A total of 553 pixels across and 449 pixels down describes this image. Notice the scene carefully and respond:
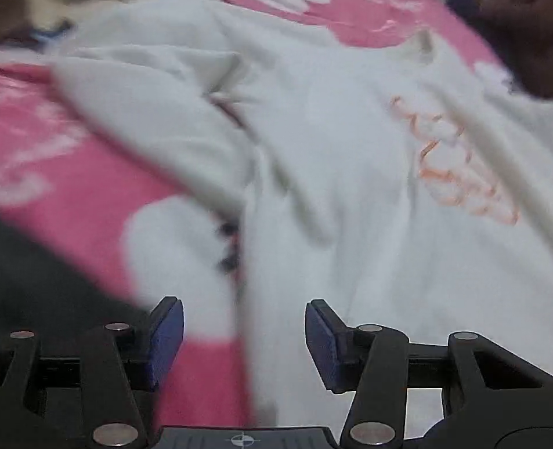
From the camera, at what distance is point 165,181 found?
0.299 metres

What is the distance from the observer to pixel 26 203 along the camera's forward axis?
264 mm

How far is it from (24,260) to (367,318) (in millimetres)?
205

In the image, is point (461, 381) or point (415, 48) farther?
point (415, 48)

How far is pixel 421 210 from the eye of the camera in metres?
0.360

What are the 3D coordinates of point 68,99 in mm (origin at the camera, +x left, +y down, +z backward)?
(168, -101, -315)

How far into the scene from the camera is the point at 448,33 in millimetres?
768

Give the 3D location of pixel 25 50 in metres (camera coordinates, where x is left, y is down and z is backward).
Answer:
(0.240, -0.167, -0.344)

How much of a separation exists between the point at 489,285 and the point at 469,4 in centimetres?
140.2

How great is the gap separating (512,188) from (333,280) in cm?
27.7

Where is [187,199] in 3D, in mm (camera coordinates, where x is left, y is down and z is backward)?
(61, -17, -293)

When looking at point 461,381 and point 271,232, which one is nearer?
point 461,381

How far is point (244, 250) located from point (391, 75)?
0.338 m

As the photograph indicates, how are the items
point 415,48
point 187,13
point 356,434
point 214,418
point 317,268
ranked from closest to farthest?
1. point 356,434
2. point 214,418
3. point 317,268
4. point 187,13
5. point 415,48

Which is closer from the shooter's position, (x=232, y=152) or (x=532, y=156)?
(x=232, y=152)

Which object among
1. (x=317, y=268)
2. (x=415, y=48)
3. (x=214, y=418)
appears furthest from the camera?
(x=415, y=48)

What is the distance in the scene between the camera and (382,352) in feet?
0.297

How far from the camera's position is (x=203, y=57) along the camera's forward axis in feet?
1.181

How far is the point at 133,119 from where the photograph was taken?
0.300 m

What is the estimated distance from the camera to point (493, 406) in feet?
0.214

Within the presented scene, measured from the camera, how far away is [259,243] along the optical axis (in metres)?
0.278

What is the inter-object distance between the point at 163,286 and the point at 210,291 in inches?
1.10

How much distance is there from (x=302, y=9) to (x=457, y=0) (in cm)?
110.5
